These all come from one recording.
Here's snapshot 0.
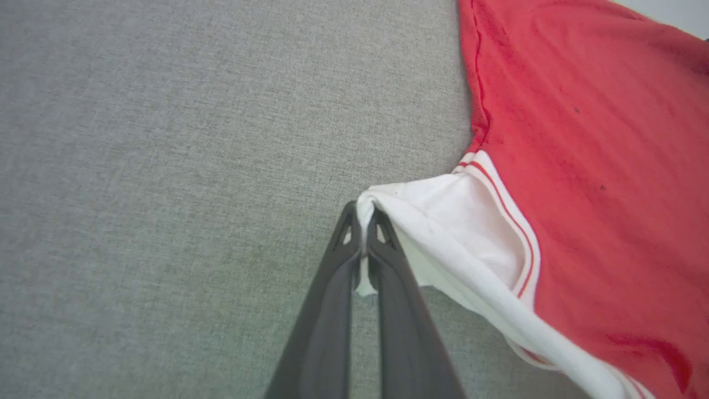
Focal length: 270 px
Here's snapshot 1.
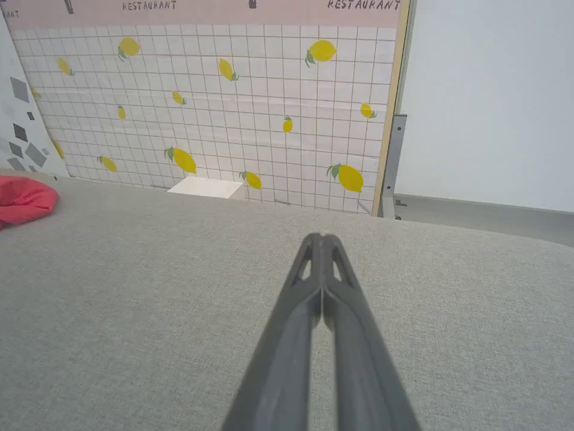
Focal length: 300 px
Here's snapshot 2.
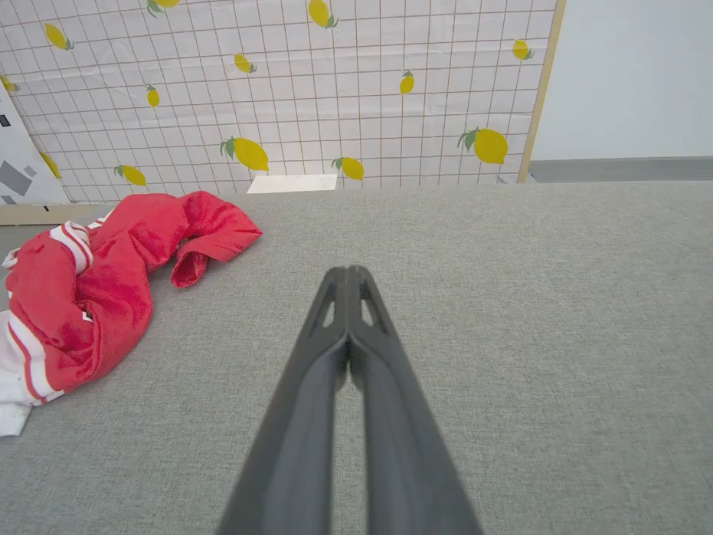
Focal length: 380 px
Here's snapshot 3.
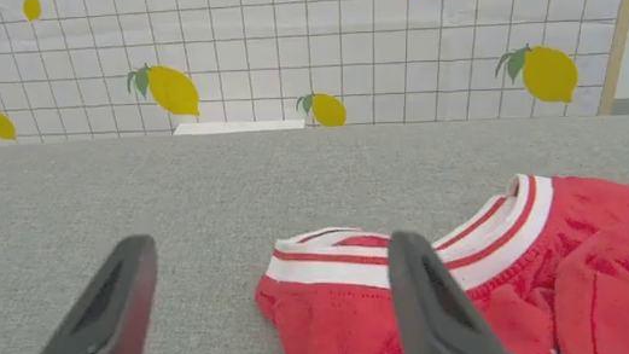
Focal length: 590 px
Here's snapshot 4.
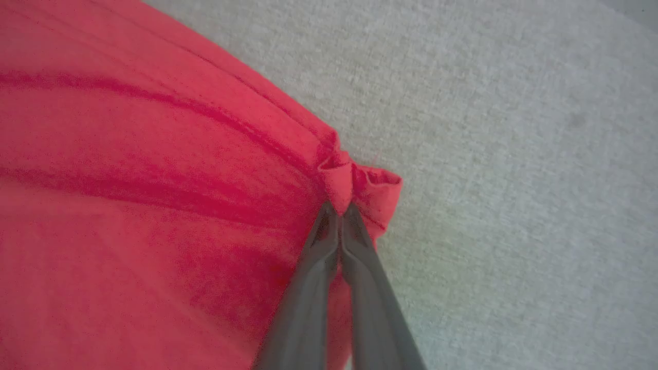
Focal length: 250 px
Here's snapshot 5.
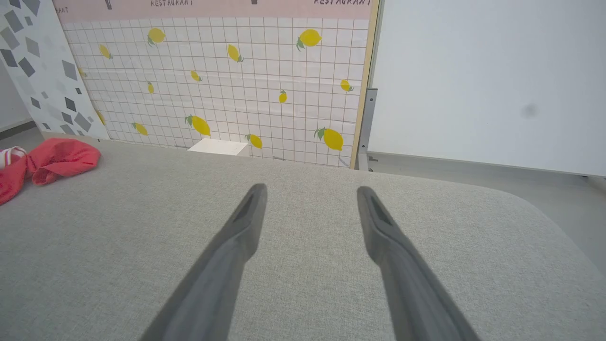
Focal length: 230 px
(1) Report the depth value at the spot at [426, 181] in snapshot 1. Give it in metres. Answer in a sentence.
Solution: Measured from the camera, the spot at [426, 181] in snapshot 1 is 1.058 m away.
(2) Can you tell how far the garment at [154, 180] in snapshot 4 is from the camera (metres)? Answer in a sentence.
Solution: The image puts the garment at [154, 180] in snapshot 4 at a depth of 0.104 m.
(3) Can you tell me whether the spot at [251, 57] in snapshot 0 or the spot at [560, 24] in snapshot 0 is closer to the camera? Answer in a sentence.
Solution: Of the spot at [251, 57] in snapshot 0 and the spot at [560, 24] in snapshot 0, the camera is closer to the spot at [251, 57] in snapshot 0.
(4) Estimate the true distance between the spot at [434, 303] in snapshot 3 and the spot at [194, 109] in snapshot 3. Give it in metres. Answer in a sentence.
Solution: Going straight from the spot at [434, 303] in snapshot 3 to the spot at [194, 109] in snapshot 3 covers 0.939 m.
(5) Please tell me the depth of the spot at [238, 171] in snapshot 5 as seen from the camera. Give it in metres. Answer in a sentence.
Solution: The z-distance from the camera to the spot at [238, 171] in snapshot 5 is 0.441 m.
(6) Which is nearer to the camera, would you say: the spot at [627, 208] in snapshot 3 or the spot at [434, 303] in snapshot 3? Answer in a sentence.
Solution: Of the spot at [627, 208] in snapshot 3 and the spot at [434, 303] in snapshot 3, the one in front from the camera's view is the spot at [434, 303] in snapshot 3.
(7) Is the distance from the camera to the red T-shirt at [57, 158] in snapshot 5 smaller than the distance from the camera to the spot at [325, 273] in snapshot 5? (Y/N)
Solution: N.
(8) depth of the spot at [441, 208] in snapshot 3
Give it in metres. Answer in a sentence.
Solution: Relative to the camera, the spot at [441, 208] in snapshot 3 sits at a depth of 0.338 m.
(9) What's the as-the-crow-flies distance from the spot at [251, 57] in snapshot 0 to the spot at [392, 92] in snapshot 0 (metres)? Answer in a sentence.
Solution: The spot at [392, 92] in snapshot 0 lies at a distance from the spot at [251, 57] in snapshot 0 of about 0.084 m.
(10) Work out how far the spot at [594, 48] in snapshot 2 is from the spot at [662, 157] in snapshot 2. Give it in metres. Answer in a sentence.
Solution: The distance of the spot at [594, 48] in snapshot 2 from the spot at [662, 157] in snapshot 2 is about 0.428 m.
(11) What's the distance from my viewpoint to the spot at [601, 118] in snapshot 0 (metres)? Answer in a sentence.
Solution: Looking through the camera, the spot at [601, 118] in snapshot 0 is about 0.185 m away.
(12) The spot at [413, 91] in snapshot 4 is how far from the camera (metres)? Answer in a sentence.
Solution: Along the camera's viewing axis, the spot at [413, 91] in snapshot 4 is 0.109 m out.
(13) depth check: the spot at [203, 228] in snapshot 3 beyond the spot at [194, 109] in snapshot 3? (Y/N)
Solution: N.
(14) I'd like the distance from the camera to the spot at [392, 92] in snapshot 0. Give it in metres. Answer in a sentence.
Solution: The estimated depth of the spot at [392, 92] in snapshot 0 from the camera is 0.161 m.
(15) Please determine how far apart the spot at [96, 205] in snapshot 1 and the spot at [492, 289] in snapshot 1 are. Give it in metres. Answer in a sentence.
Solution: The real-world distance between the spot at [96, 205] in snapshot 1 and the spot at [492, 289] in snapshot 1 is approximately 0.573 m.
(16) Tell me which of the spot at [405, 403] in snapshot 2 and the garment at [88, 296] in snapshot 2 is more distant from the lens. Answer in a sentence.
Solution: Of the spot at [405, 403] in snapshot 2 and the garment at [88, 296] in snapshot 2, the camera is farther from the garment at [88, 296] in snapshot 2.
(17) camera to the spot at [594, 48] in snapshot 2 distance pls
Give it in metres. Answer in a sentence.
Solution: The depth of the spot at [594, 48] in snapshot 2 is 0.929 m.
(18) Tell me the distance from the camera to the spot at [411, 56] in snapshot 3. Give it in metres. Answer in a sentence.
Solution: Measured from the camera, the spot at [411, 56] in snapshot 3 is 0.936 m away.
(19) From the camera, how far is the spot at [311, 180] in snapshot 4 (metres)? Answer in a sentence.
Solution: The camera is separated from the spot at [311, 180] in snapshot 4 by 0.106 m.
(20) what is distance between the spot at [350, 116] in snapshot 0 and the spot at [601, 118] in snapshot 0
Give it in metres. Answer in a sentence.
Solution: The distance from the spot at [350, 116] in snapshot 0 to the spot at [601, 118] in snapshot 0 is 0.181 m.
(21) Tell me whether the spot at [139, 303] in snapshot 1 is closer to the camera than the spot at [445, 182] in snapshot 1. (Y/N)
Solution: Y.
